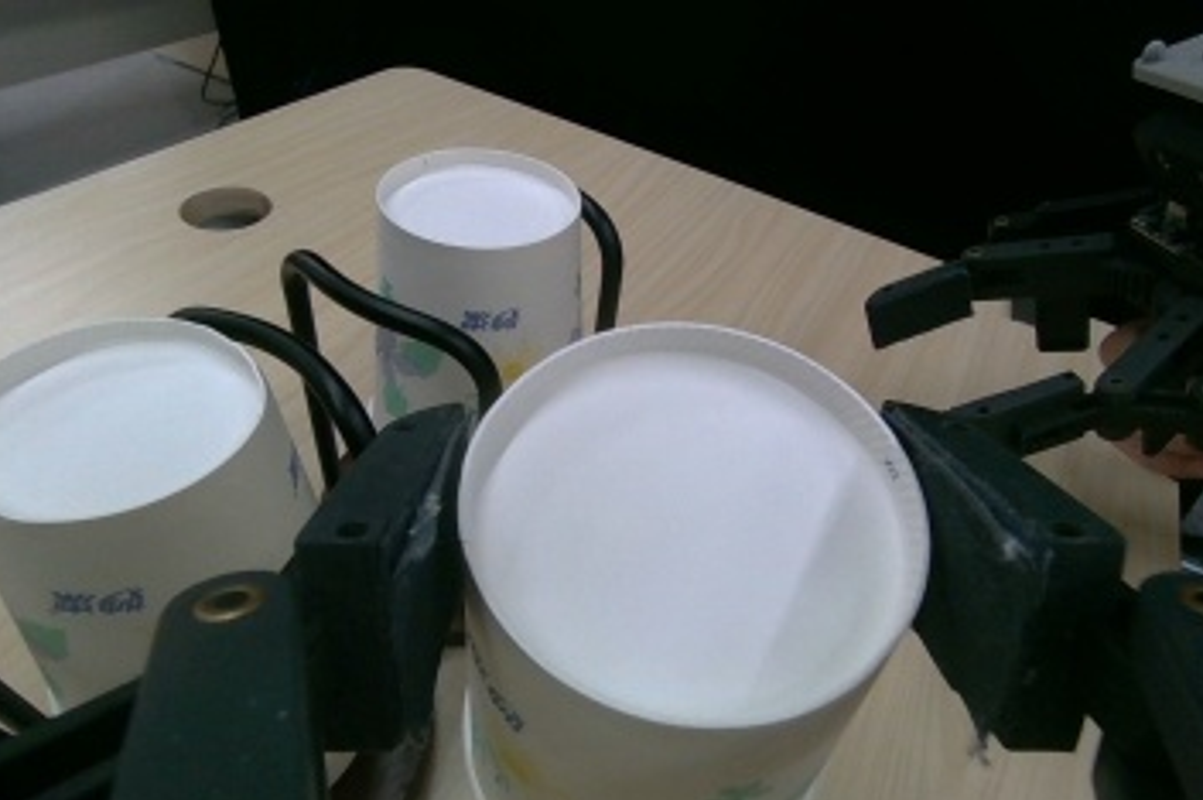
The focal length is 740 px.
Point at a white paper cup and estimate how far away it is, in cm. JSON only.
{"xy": [695, 538], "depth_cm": 8.4}
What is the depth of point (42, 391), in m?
0.136
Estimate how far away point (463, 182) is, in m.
0.203
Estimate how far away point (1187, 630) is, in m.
0.061
